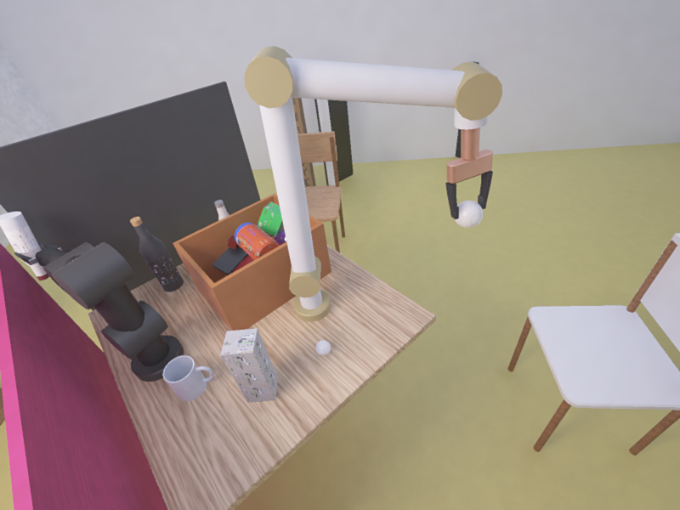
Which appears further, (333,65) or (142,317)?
(142,317)

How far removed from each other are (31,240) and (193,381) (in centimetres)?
72.7

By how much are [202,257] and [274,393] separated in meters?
0.564

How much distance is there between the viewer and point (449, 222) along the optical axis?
278.5 centimetres

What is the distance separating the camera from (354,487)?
4.796 feet

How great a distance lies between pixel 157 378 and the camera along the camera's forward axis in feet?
3.277

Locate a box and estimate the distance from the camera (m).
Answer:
[250, 365], 0.811 m

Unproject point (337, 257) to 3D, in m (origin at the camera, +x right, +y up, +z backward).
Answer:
(-0.011, -0.008, -1.340)

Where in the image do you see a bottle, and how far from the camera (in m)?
(22, 239), 1.079 m

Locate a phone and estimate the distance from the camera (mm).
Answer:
(229,260), 1201 mm

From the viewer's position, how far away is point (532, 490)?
1391 millimetres

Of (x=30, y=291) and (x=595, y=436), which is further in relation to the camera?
(x=595, y=436)

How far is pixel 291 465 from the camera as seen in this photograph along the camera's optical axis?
5.091 feet

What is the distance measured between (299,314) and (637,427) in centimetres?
160.0

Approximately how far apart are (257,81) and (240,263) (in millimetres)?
679

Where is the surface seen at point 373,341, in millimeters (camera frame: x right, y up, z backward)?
(100, -257, -1032)

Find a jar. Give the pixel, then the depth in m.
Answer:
(254,240), 1.075 m

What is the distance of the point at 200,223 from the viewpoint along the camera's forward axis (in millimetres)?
1576

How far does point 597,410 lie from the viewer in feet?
5.231

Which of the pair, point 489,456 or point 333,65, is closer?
point 333,65

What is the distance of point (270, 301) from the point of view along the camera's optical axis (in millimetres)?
1133
